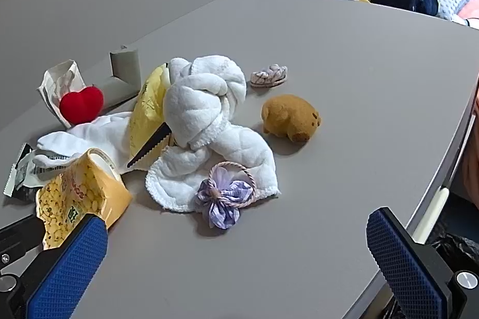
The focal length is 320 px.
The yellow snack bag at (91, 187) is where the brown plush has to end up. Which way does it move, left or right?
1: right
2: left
2
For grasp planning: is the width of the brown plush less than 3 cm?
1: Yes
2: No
2
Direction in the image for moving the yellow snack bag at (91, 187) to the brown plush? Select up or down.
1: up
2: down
1
